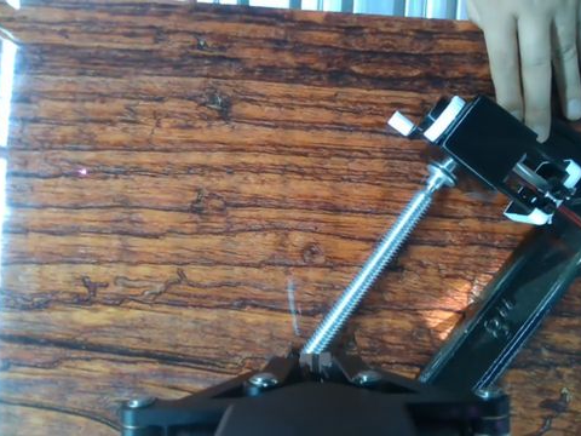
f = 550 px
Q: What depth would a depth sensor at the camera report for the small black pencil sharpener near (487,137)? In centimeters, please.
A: roughly 32.3 cm
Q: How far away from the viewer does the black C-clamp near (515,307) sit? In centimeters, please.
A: roughly 38.4 cm
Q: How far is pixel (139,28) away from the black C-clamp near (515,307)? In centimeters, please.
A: roughly 34.1 cm
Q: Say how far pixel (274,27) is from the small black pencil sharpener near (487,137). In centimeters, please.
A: roughly 18.0 cm
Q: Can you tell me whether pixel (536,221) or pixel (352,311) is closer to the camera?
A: pixel (536,221)
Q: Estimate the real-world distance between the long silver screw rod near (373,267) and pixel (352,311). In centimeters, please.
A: roughly 4.2 cm
